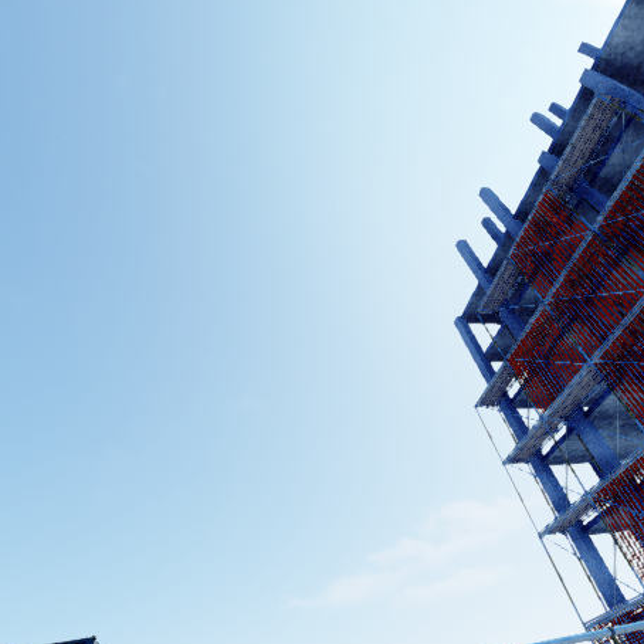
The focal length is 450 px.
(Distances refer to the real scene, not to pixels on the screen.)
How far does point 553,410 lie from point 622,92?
1461cm

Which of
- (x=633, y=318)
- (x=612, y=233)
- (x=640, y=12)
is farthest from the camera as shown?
(x=640, y=12)

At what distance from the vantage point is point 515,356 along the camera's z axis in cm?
2347

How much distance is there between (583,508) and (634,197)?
13576 mm

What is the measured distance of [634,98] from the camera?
65.7 feet

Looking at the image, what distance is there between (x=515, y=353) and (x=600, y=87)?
43.1 feet

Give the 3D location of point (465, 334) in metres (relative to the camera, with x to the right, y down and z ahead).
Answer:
(10.26, 1.08, 31.64)

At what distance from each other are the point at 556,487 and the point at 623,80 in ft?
68.8

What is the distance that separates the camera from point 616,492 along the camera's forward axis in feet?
55.9

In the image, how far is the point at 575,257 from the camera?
20.1 meters

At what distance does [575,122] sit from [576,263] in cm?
886

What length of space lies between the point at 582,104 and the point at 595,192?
5.19 m

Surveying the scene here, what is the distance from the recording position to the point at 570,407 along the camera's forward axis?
21059 mm

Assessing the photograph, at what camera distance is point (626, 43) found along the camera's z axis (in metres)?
22.1

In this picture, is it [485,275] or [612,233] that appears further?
[485,275]

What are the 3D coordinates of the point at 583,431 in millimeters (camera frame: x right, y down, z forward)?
(12771, 5466, 21141)

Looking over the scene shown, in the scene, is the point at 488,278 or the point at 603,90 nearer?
the point at 603,90

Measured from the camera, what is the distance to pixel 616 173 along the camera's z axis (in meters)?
22.0

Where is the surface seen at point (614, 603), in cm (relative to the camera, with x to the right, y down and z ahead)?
(1281, 1236, 1826)

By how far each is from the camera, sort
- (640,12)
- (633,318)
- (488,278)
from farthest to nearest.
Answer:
(488,278)
(640,12)
(633,318)

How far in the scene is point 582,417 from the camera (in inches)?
845

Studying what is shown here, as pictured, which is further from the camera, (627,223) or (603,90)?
(603,90)

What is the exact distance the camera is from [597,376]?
19.6 meters
